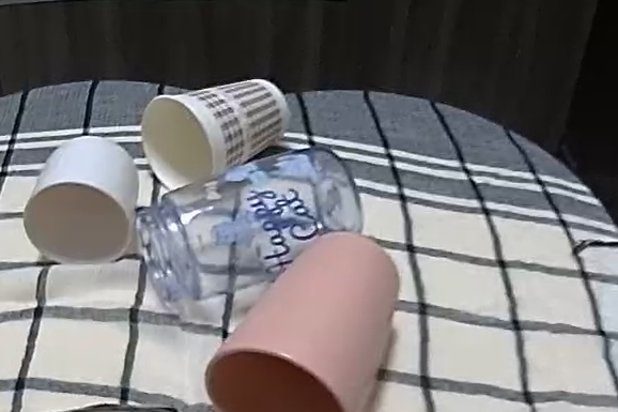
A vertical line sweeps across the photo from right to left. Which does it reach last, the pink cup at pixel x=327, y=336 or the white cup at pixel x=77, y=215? The white cup.
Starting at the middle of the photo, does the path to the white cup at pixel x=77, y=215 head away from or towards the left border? Towards.
